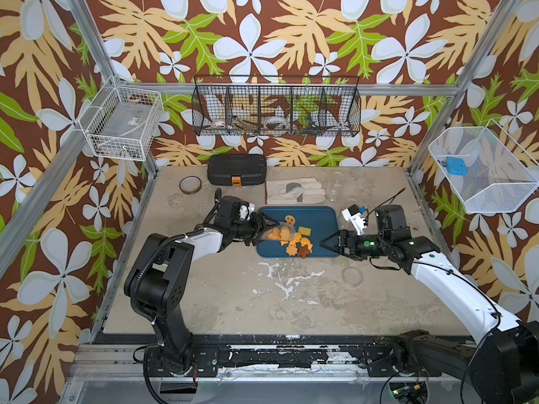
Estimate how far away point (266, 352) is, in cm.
77.9
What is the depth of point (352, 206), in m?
0.78
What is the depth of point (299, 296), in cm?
87.7
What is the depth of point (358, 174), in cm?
122.2
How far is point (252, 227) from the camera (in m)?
0.84
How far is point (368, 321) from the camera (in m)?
0.83
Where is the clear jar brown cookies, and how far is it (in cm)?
(335, 189), 111.5 cm
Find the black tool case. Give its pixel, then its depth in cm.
(233, 170), 115.6 cm
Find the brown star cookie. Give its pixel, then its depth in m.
(304, 251), 0.954 m
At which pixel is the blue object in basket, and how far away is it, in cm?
(455, 166), 87.8 cm
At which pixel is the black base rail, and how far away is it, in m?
(292, 356), 0.771 m
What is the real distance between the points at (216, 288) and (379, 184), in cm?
81.2
